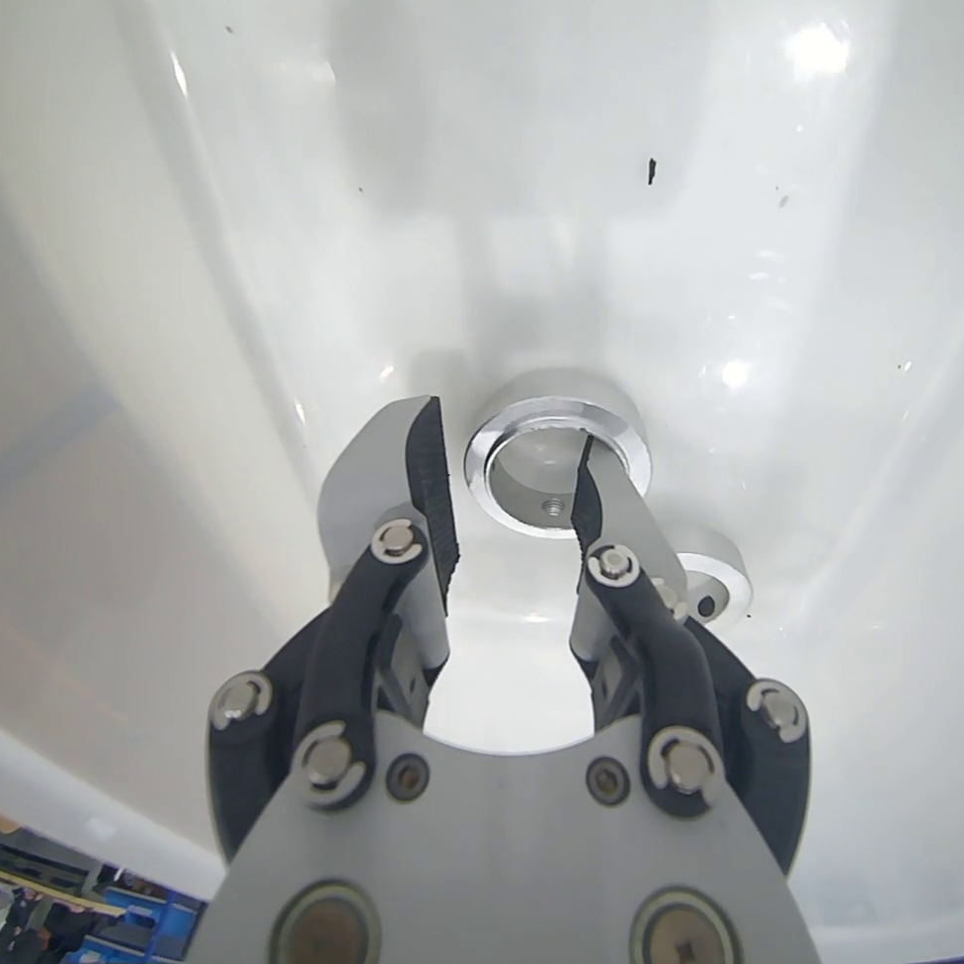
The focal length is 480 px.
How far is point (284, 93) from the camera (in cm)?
8.9
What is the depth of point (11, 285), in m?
0.109
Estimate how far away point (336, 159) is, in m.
0.096
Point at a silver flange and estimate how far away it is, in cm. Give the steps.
Location: (525, 447)
Edges: (476, 498), (632, 404)
Size in the image = sqrt((632 - 476)^2 + (498 - 404)^2) = 182 px
Physical size: about 5.0 cm
Distance from the camera = focal length * physical size / size in the image = 480 * 5.0 / 182 = 13.2 cm
